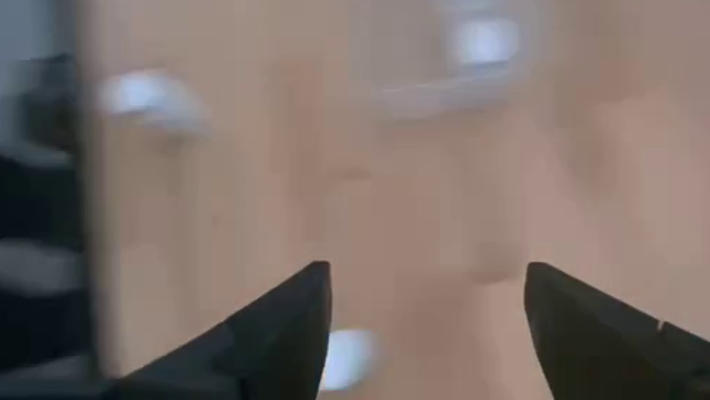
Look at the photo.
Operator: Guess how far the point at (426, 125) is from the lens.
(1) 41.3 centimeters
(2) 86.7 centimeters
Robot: 1
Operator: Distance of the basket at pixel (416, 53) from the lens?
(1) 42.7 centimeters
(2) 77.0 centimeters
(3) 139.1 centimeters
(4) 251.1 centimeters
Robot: 1
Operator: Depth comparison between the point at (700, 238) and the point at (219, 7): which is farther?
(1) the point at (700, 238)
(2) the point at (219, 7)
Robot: 2
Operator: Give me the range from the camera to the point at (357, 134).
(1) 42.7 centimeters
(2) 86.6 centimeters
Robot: 1
